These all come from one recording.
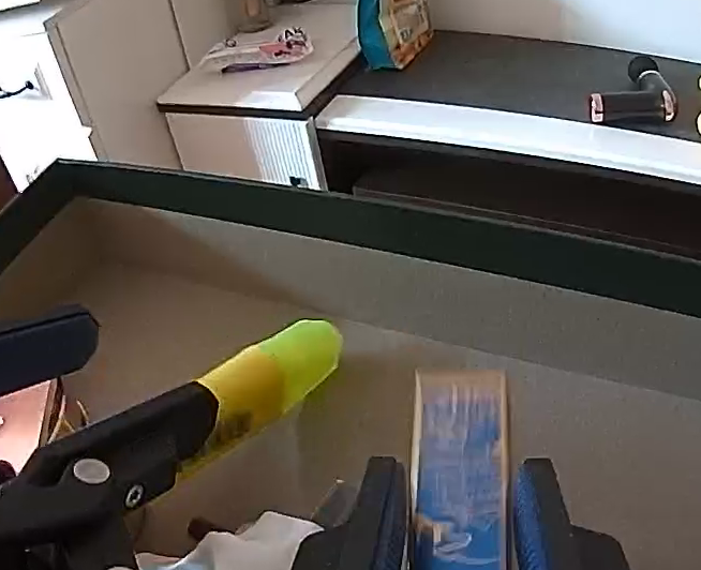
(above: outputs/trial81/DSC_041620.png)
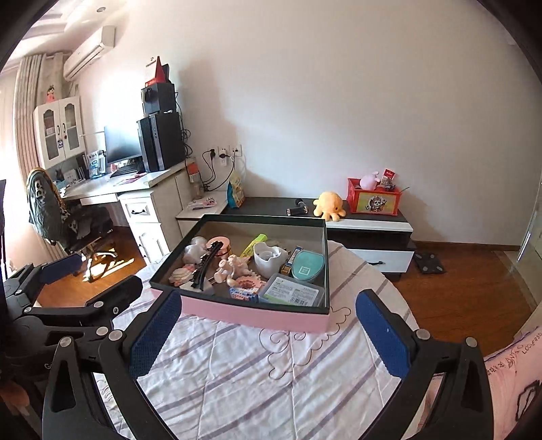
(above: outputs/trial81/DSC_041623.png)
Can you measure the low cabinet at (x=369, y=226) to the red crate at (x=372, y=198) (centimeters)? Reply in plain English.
Going straight from the low cabinet at (x=369, y=226) to the red crate at (x=372, y=198) covers 20.1cm.
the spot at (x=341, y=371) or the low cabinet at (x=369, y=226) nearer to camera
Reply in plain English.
Depth-wise, of the spot at (x=341, y=371) and the low cabinet at (x=369, y=226), the nearer is the spot at (x=341, y=371).
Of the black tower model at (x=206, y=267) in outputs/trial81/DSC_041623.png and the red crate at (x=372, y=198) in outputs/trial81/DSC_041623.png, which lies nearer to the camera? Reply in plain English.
Between the red crate at (x=372, y=198) in outputs/trial81/DSC_041623.png and the black tower model at (x=206, y=267) in outputs/trial81/DSC_041623.png, the nearer to the camera turns out to be the black tower model.
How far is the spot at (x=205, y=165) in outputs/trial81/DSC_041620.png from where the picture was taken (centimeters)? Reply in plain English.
The spot at (x=205, y=165) in outputs/trial81/DSC_041620.png appears at a camera distance of 115.2cm.
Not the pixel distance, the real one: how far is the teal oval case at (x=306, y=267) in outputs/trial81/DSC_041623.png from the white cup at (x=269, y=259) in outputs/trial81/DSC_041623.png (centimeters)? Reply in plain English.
The teal oval case at (x=306, y=267) in outputs/trial81/DSC_041623.png and the white cup at (x=269, y=259) in outputs/trial81/DSC_041623.png are 6.5cm apart.
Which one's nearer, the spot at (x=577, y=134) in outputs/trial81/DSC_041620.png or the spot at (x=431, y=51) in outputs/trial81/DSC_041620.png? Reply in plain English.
Depth-wise, of the spot at (x=577, y=134) in outputs/trial81/DSC_041620.png and the spot at (x=431, y=51) in outputs/trial81/DSC_041620.png, the nearer is the spot at (x=577, y=134) in outputs/trial81/DSC_041620.png.
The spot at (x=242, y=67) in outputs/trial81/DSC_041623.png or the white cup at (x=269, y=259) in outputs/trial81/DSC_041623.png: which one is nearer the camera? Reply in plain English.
For the spot at (x=242, y=67) in outputs/trial81/DSC_041623.png versus the white cup at (x=269, y=259) in outputs/trial81/DSC_041623.png, closer to the camera is the white cup at (x=269, y=259) in outputs/trial81/DSC_041623.png.
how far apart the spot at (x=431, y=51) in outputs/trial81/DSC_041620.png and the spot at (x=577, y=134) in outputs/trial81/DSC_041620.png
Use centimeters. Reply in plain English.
The distance of the spot at (x=431, y=51) in outputs/trial81/DSC_041620.png from the spot at (x=577, y=134) in outputs/trial81/DSC_041620.png is about 36.9cm.
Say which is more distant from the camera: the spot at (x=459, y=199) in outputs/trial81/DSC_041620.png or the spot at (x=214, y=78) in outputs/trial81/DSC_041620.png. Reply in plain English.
Of the spot at (x=459, y=199) in outputs/trial81/DSC_041620.png and the spot at (x=214, y=78) in outputs/trial81/DSC_041620.png, the one farther from the camera is the spot at (x=214, y=78) in outputs/trial81/DSC_041620.png.
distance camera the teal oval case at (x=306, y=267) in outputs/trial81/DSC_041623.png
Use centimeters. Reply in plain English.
The estimated depth of the teal oval case at (x=306, y=267) in outputs/trial81/DSC_041623.png from the camera is 34.5cm.
